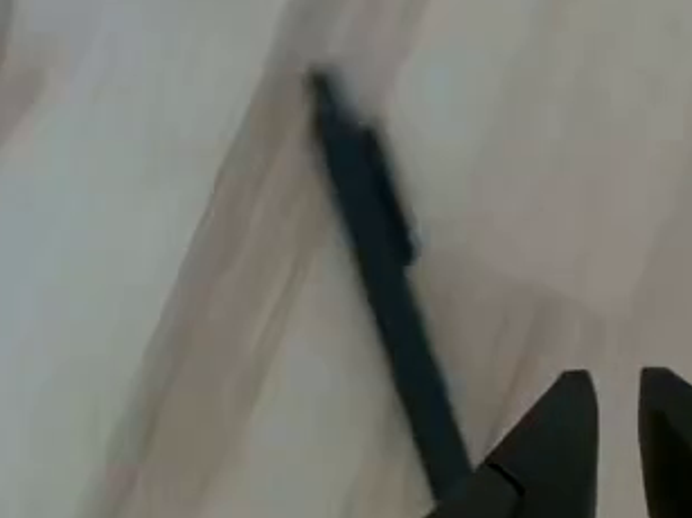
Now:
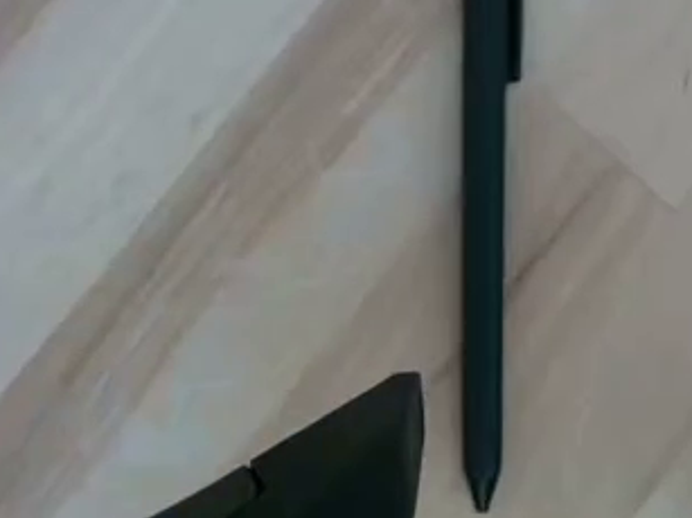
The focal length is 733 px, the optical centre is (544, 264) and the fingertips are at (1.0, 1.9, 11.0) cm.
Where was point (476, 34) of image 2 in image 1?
[357, 230]
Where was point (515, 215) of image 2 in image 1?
[459, 386]
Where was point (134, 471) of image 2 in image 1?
out of view
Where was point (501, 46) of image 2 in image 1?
[384, 234]
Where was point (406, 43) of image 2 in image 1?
[291, 257]
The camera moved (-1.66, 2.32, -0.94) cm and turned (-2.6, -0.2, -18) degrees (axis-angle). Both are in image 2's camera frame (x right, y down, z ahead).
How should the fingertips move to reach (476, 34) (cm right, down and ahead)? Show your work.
In image 1: (357, 230)
Lens distortion: small
Without the rotation = (357, 230) rotated by (2.6, 0.2, 18) degrees = (384, 141)
Parallax in y = 141 - 34 = 107 px
Pixels from centre = 141 - 264 = -123 px
Depth = (focal length * move down - pixels from centre * move ahead) / parallax = (733 * 2.32 - (-123) * (-0.94)) / 107 = (1700.56 - 115.62) / 107 = 1584.94 / 107 = 14.8 cm
Right of the camera = (x - centre x) * depth / focal length = (476 - 544) * 14.8 / 733 = -1.4 cm
Down from the camera = (y - centre y) * depth / focal length = (34 - 264) * 14.8 / 733 = -4.6 cm
Offset = (right, down, depth) - fingertips = (-1.4, -4.6, 14.8) - (1.0, 1.9, 11.0) = (-2.4, -6.5, 3.8) cm
Is that point where the fingertips would close? no
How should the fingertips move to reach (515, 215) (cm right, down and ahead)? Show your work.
In image 1: (459, 386)
Lens distortion: small
Without the rotation = (459, 386) rotated by (2.6, 0.2, 18) degrees = (434, 321)
Parallax in y = 321 - 215 = 106 px
Pixels from centre = 321 - 264 = 57 px
Depth = (focal length * move down - pixels from centre * move ahead) / parallax = (733 * 2.32 - 57 * (-0.94)) / 106 = (1700.56 - (-53.58)) / 106 = 1754.14 / 106 = 16.5 cm
Right of the camera = (x - centre x) * depth / focal length = (515 - 544) * 16.5 / 733 = -0.7 cm
Down from the camera = (y - centre y) * depth / focal length = (215 - 264) * 16.5 / 733 = -1.1 cm
Offset = (right, down, depth) - fingertips = (-0.7, -1.1, 16.5) - (1.0, 1.9, 11.0) = (-1.7, -3.0, 5.5) cm
Is that point where the fingertips would close? no
